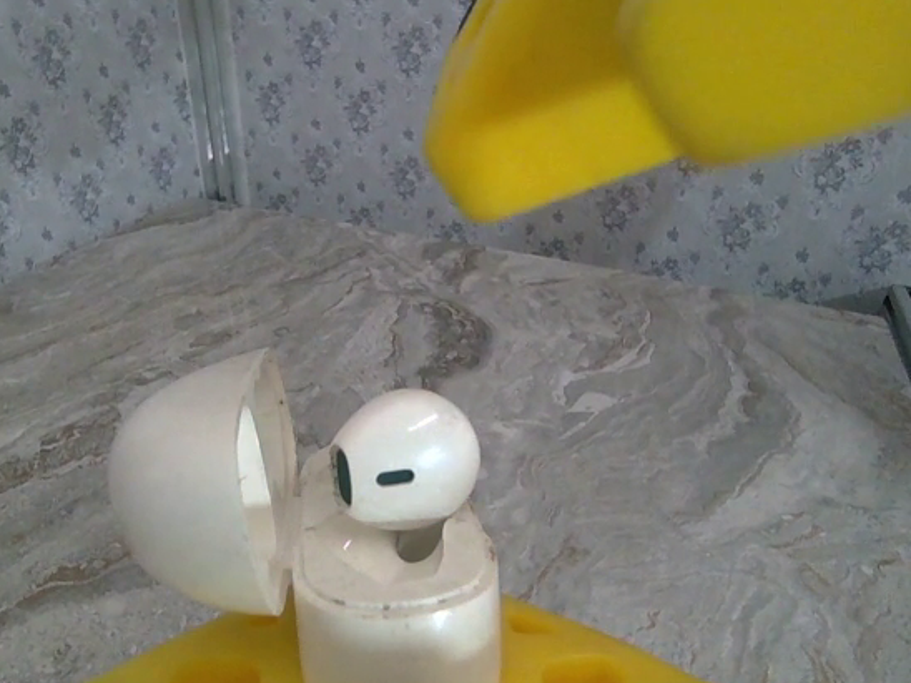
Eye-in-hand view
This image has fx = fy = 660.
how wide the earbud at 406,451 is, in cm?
1.5 centimeters
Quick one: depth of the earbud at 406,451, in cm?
I'd say 6.5 centimeters.
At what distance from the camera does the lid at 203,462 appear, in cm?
5.8 centimeters.
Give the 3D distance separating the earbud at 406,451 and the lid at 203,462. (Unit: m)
My estimate is 0.020 meters.
